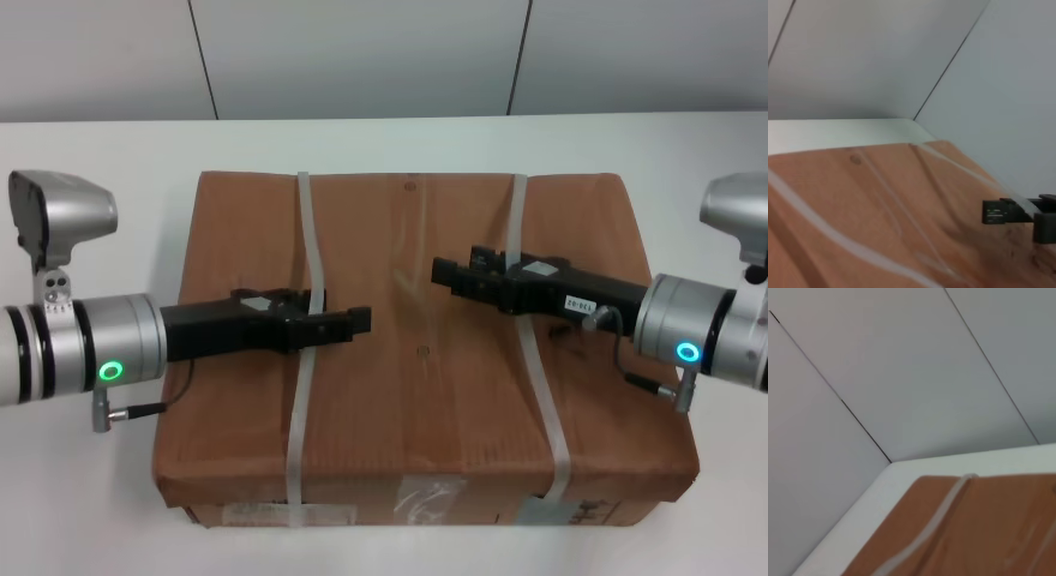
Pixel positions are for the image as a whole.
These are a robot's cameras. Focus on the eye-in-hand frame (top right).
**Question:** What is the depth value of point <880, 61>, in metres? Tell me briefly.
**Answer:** Point <880, 61> lies at roughly 0.745 metres from the camera.

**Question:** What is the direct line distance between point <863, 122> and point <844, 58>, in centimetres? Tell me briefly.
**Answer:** Straight-line distance, point <863, 122> to point <844, 58>: 14.8 centimetres.

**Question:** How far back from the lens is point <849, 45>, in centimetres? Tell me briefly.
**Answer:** Point <849, 45> lies at roughly 67.1 centimetres from the camera.

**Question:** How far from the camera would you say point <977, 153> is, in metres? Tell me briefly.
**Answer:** Point <977, 153> is at a depth of 0.841 metres.

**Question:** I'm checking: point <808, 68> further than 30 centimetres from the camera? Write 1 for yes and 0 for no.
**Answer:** 1

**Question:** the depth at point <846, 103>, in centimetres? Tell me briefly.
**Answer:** In camera coordinates, point <846, 103> has a depth of 76.3 centimetres.

